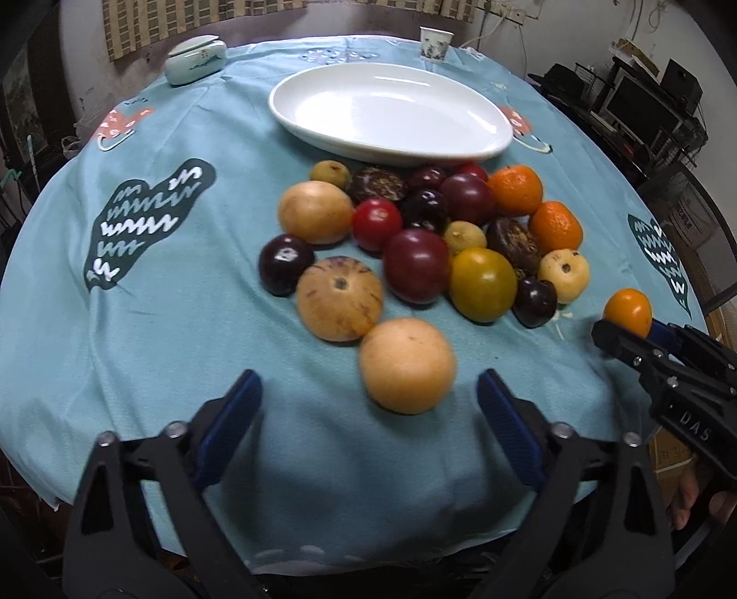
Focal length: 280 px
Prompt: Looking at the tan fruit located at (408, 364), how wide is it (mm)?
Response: 42 mm

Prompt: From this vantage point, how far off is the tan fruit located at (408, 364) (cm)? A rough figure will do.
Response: 11 cm

